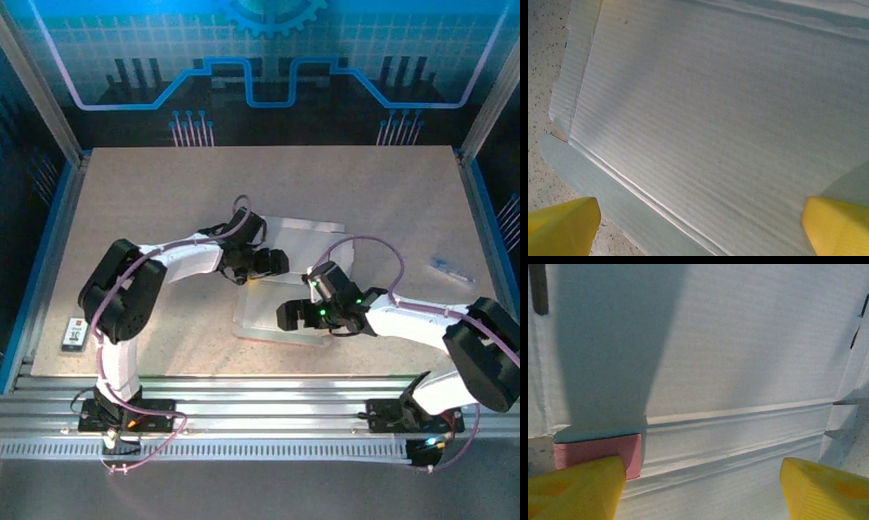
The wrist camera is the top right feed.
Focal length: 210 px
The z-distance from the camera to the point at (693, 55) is 11.5 cm.
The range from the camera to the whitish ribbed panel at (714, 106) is 11.0 cm.
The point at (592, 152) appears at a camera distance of 15.4 cm.
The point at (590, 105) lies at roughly 15.3 cm from the camera.
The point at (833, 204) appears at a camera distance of 7.9 cm.
